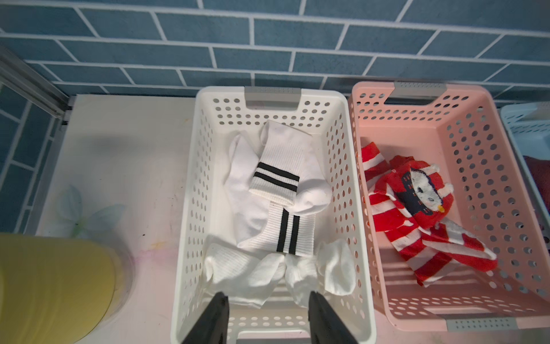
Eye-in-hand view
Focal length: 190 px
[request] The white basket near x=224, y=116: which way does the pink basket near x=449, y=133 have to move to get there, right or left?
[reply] left
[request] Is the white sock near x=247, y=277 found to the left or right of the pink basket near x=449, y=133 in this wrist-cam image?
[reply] left
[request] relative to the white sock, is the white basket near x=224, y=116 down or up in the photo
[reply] up
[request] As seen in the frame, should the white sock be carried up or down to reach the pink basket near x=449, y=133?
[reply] up
